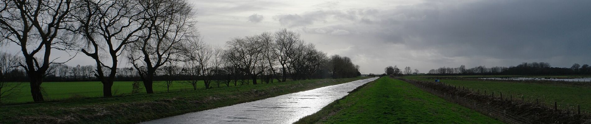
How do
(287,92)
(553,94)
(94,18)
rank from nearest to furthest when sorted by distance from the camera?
(94,18) < (553,94) < (287,92)

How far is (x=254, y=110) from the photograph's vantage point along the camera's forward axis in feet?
69.3

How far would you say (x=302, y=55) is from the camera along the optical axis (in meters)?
74.3

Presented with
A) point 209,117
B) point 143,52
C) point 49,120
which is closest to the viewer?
point 49,120

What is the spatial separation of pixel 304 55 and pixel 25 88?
169ft

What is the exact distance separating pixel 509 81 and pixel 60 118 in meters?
78.6

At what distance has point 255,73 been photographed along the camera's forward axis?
189ft

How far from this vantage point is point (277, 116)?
18.0m

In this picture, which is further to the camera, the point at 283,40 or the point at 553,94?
the point at 283,40

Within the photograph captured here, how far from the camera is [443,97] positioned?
2698 cm

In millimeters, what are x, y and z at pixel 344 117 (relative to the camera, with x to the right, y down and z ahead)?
(2335, 2631, 14922)

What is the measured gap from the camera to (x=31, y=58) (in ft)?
58.6

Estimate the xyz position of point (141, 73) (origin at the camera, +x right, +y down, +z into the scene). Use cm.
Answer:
(-1356, 98, 2766)

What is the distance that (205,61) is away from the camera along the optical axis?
4912 centimetres

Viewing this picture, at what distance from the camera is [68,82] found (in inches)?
2953

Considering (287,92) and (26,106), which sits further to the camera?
(287,92)

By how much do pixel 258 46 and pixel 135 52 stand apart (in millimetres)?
32827

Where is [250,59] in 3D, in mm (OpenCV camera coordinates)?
(-8127, -419, 56219)

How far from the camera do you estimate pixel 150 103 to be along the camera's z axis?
62.5 feet

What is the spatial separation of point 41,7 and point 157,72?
16139 mm

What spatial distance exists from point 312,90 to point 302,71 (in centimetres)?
2639

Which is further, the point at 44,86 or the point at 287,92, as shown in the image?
the point at 44,86

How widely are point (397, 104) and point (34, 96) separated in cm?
2128
